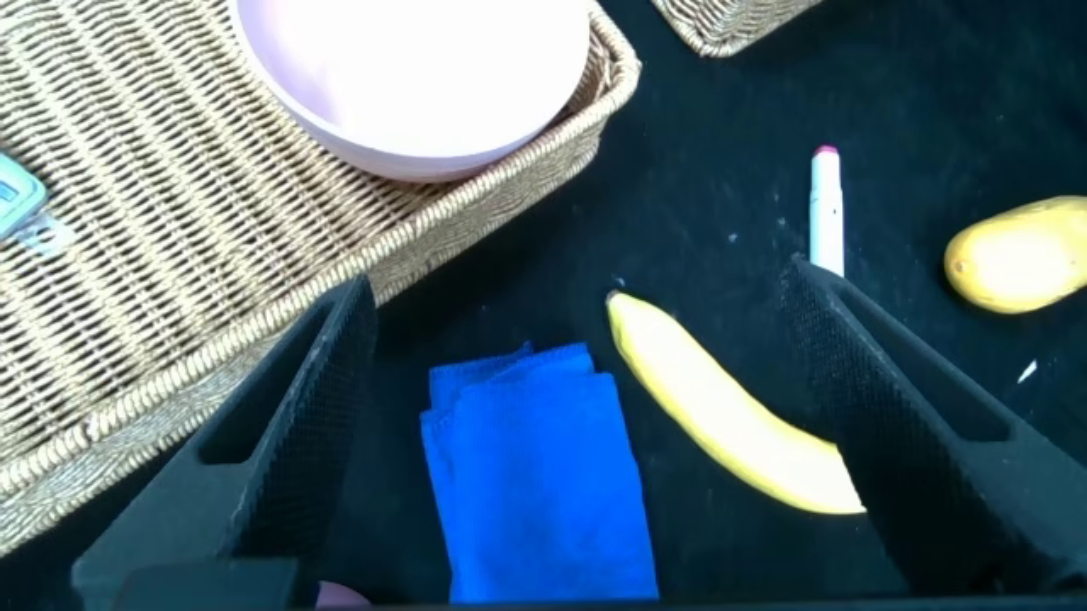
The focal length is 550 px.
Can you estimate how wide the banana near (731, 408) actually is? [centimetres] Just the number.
3.6
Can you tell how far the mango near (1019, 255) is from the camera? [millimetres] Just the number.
307
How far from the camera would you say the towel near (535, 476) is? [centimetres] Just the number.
23.2
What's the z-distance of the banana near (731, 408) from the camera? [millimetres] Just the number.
267
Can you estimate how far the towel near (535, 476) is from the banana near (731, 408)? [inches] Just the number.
4.1
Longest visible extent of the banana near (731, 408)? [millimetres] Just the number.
151
